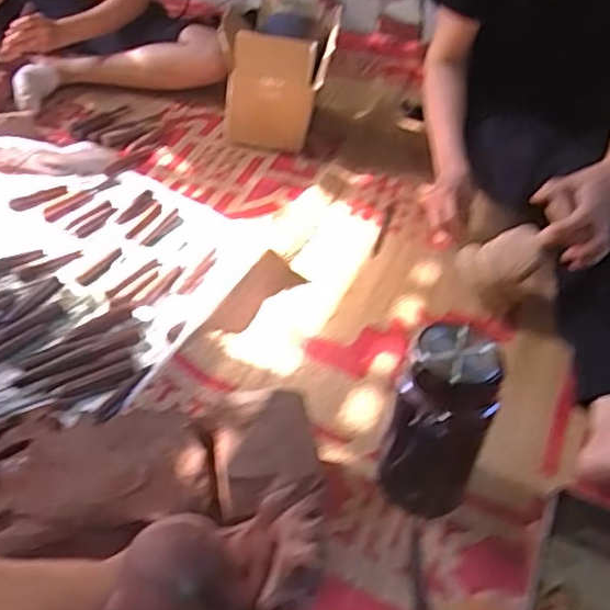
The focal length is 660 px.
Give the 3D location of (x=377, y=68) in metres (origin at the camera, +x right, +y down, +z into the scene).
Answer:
(0.180, -0.589, 1.615)

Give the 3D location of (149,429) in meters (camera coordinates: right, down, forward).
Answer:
(-0.162, 0.127, 0.692)

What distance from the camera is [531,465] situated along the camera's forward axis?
0.84 meters

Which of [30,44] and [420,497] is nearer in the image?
[420,497]

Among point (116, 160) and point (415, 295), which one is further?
point (116, 160)

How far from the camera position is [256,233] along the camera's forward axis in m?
1.07

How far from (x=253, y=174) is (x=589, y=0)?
2.029 feet

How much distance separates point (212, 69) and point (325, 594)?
1036 mm

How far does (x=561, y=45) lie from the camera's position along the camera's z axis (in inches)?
44.43

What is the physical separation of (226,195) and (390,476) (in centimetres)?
63.7

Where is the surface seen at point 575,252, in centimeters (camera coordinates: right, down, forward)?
(33.9, -7.0, 88.0)

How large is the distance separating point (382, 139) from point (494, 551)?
0.86 metres

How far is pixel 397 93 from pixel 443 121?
30.7 centimetres

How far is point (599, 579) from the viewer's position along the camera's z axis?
53.7 cm

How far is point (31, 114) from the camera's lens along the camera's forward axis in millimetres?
1265

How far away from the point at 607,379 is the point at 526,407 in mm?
106

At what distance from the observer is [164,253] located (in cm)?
101.1

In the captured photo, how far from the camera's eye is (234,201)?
1.17 meters

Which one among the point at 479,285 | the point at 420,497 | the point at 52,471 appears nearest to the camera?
the point at 52,471

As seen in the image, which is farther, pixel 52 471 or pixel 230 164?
pixel 230 164

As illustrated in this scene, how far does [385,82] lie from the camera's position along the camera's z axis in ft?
5.11

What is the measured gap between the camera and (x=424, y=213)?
1.18 metres

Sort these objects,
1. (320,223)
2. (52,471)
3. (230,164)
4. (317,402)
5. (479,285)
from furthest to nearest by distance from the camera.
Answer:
(230,164)
(320,223)
(479,285)
(317,402)
(52,471)
